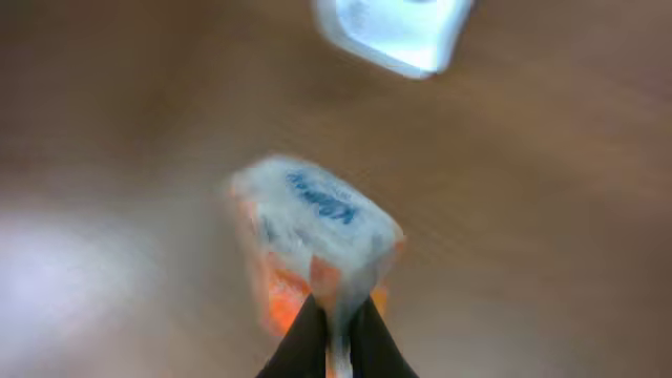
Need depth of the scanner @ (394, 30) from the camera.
~240 millimetres
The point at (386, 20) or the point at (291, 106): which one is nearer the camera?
the point at (386, 20)
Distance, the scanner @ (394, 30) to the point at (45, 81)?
~367 millimetres
